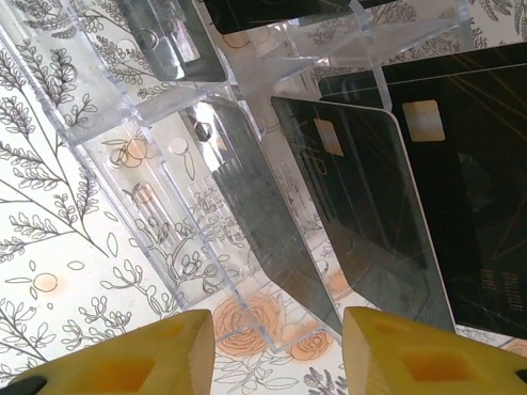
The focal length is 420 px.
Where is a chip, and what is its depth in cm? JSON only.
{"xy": [421, 121], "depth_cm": 10.0}
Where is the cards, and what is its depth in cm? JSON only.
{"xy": [485, 201], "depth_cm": 10.3}
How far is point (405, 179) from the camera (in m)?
0.10
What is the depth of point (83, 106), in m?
0.16
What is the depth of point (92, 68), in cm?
15.4
